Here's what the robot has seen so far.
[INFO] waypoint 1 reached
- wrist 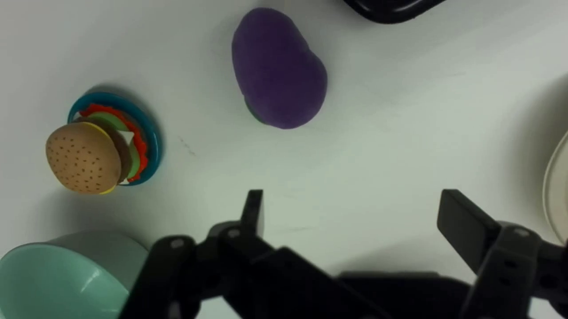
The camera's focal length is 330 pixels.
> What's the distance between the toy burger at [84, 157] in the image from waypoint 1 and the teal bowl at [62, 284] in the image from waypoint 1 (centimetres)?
About 20.4 cm.
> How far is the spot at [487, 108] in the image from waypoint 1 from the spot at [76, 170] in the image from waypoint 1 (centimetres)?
About 33.9 cm.
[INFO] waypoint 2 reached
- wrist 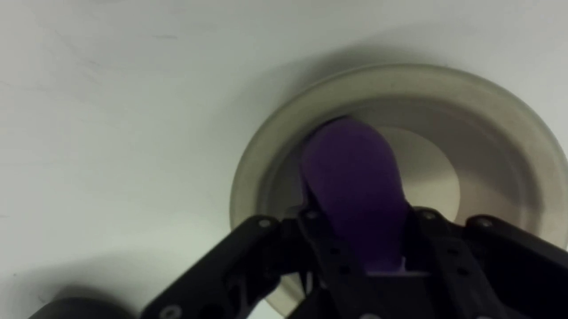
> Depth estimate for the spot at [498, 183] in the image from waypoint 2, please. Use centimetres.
About 15.9 cm.
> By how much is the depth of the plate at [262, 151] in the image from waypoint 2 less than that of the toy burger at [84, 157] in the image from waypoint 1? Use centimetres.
11.8 cm.
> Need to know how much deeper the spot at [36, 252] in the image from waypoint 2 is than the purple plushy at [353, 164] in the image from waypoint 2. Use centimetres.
About 10.8 cm.
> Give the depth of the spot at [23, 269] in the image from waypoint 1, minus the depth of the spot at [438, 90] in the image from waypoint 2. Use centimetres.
20.0 cm.
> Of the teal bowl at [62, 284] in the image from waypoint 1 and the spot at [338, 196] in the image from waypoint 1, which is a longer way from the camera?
The teal bowl at [62, 284] in the image from waypoint 1.
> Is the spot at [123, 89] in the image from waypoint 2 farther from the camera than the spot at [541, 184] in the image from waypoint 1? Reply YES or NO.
NO.
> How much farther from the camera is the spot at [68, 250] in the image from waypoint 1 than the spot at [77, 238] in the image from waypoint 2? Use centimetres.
6.2 cm.
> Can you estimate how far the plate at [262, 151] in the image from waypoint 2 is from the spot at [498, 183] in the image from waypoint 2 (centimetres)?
About 11.6 cm.
